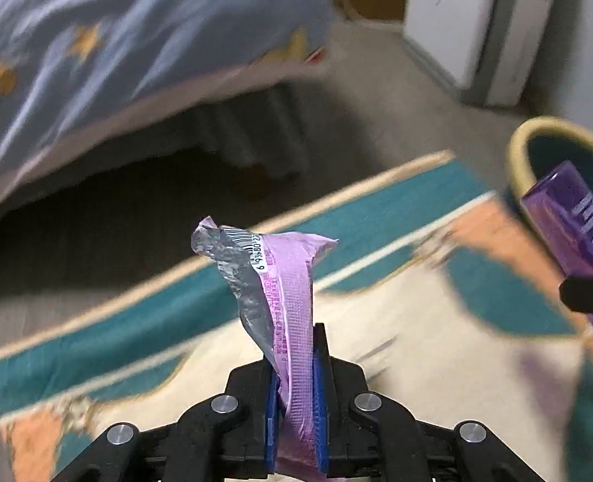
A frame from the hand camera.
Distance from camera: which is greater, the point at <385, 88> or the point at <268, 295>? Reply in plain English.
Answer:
That's the point at <385, 88>.
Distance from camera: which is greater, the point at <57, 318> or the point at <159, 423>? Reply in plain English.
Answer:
That's the point at <57, 318>.
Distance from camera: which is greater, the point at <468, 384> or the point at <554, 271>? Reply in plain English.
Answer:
That's the point at <554, 271>.
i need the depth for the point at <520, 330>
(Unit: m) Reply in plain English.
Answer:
The depth is 0.222 meters.
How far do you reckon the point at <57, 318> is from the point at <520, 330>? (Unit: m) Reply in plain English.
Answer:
It's about 0.667 meters.
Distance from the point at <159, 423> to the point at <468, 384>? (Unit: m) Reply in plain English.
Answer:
0.221 meters or so.
